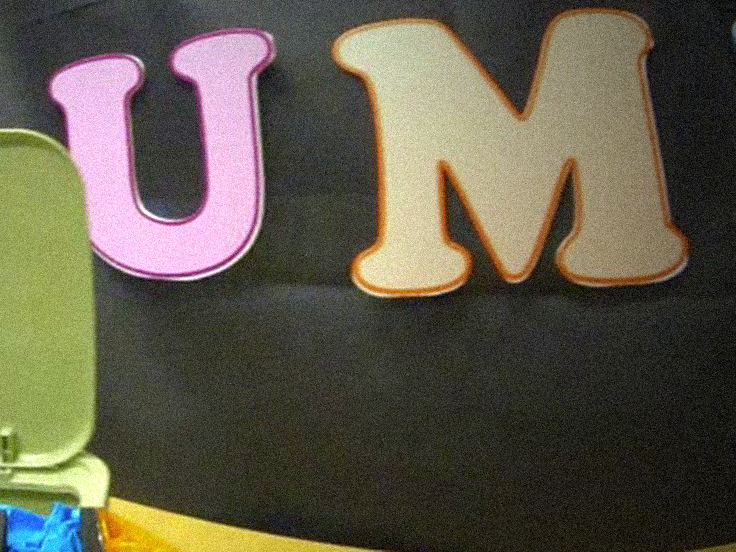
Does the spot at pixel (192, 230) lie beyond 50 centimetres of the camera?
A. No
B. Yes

B.

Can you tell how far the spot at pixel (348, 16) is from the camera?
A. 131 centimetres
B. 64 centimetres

B.

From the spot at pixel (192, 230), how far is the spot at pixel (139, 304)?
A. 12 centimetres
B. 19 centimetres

A.

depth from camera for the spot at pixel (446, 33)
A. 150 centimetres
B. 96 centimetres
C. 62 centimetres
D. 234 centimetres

C.

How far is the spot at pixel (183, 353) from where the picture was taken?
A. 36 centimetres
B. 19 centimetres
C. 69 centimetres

C.

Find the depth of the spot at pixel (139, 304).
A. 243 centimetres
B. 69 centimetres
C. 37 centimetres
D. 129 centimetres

B.

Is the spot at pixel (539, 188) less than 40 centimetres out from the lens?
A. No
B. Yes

A.

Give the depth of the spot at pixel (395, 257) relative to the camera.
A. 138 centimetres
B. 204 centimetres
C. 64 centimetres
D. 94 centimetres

C.

